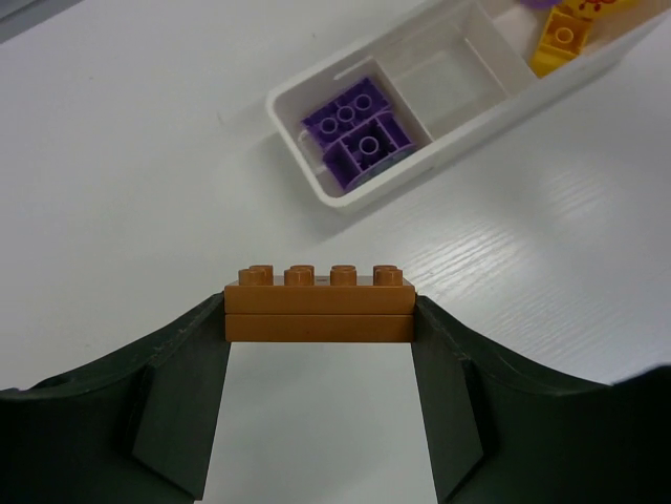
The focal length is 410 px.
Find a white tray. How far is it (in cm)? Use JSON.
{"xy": [451, 65], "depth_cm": 33.8}
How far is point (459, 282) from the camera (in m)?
0.309
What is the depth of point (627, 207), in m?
0.310
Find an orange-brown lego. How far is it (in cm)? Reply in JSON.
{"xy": [243, 328], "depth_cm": 13.5}
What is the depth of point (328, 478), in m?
0.292
